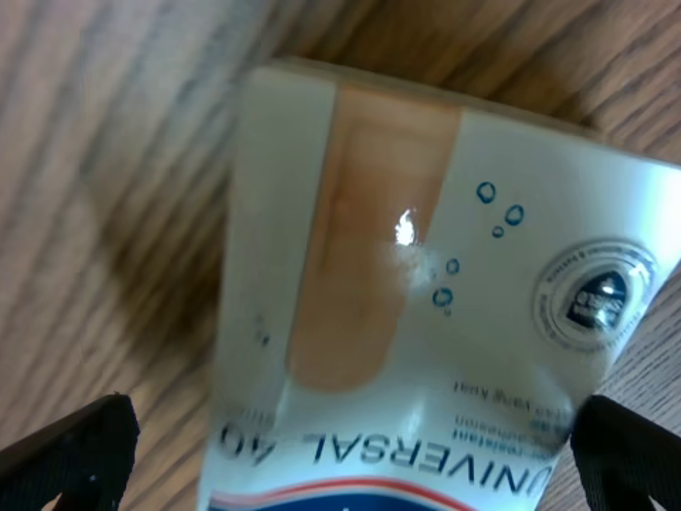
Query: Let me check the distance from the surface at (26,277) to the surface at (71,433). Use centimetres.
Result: approx. 5.6 cm
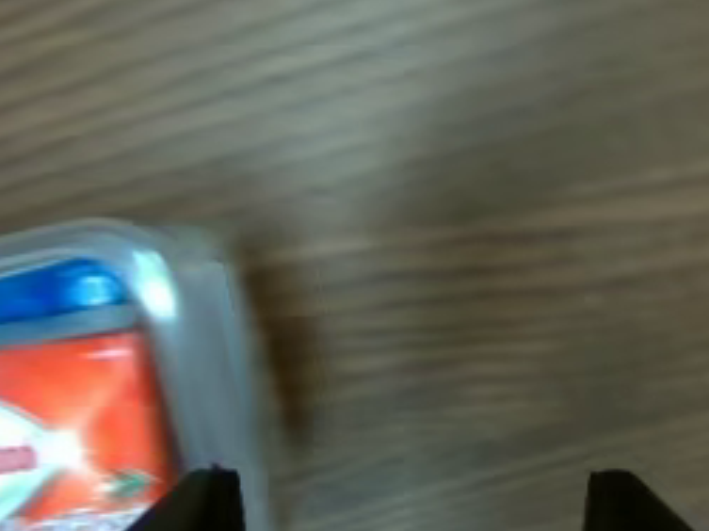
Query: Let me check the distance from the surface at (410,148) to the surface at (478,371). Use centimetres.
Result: approx. 7.5 cm
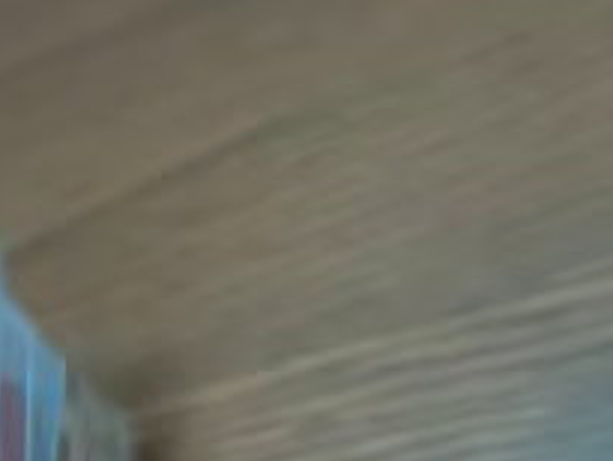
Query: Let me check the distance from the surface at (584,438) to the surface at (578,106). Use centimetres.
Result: approx. 13.7 cm
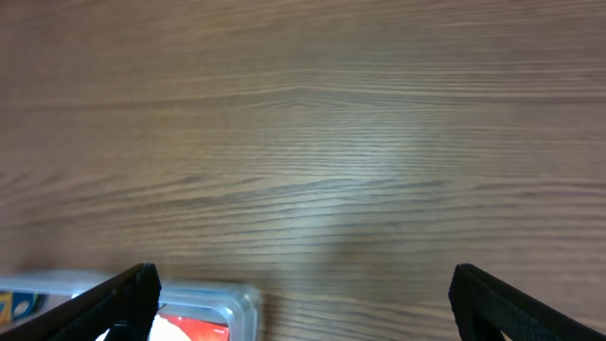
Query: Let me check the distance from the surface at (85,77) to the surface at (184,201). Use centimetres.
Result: approx. 22.0 cm
